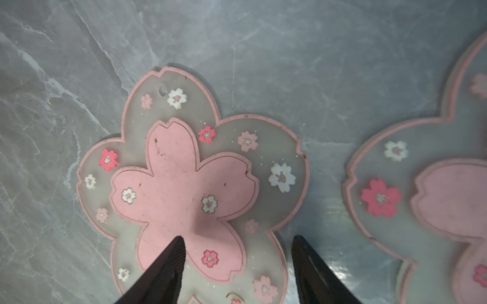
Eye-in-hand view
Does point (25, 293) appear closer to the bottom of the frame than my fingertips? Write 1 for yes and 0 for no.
1.
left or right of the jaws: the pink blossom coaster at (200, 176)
Left.
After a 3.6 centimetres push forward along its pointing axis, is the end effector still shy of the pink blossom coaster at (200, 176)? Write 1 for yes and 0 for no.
0
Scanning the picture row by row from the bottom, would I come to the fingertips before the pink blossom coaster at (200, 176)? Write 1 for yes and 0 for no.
1.
